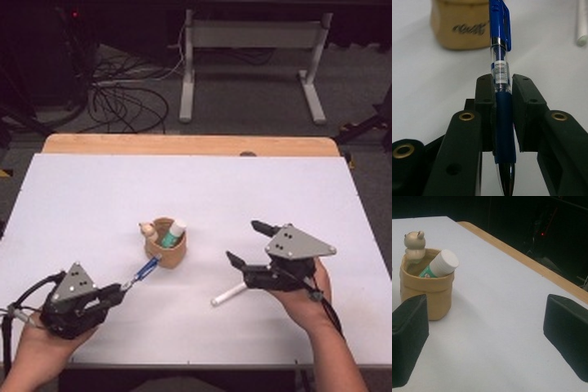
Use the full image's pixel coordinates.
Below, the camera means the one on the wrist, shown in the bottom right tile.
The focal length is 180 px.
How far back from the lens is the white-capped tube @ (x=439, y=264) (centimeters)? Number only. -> 19.5
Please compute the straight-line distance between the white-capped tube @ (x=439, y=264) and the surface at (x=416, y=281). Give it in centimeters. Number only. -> 3.2
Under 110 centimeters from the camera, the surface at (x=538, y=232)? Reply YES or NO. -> NO.
